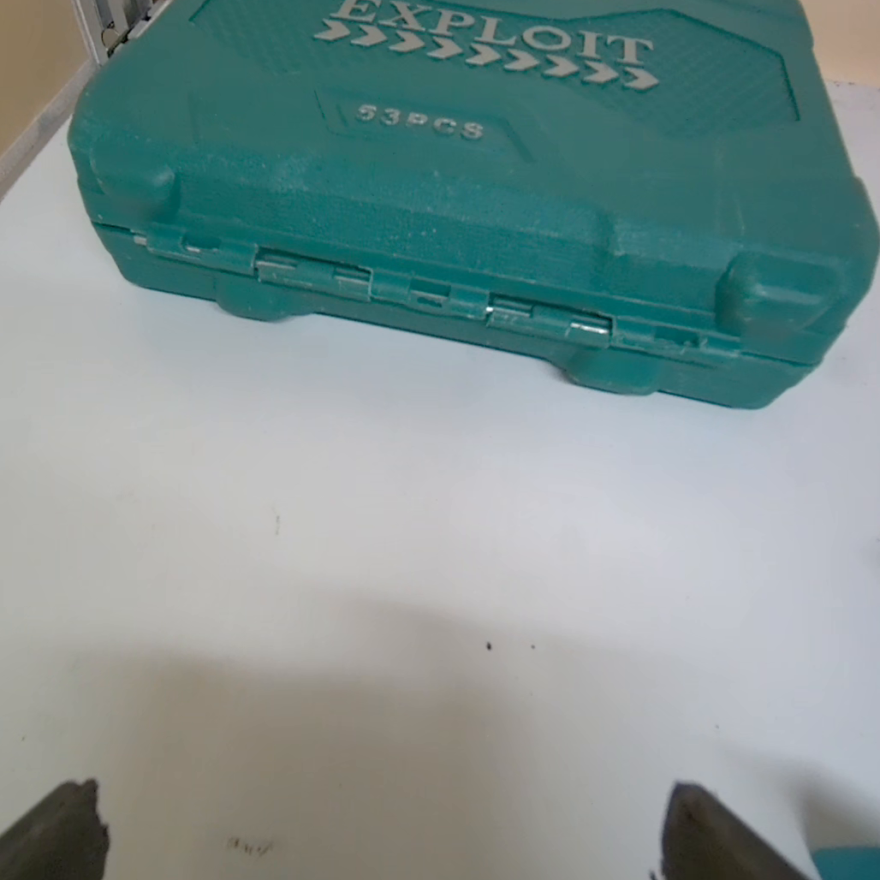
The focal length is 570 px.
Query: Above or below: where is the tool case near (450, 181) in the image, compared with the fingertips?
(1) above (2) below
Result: 1
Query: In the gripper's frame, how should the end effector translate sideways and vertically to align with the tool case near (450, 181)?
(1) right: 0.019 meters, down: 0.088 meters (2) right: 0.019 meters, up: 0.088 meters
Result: 2
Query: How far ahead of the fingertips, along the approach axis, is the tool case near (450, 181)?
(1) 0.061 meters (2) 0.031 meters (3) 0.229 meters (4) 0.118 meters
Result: 4
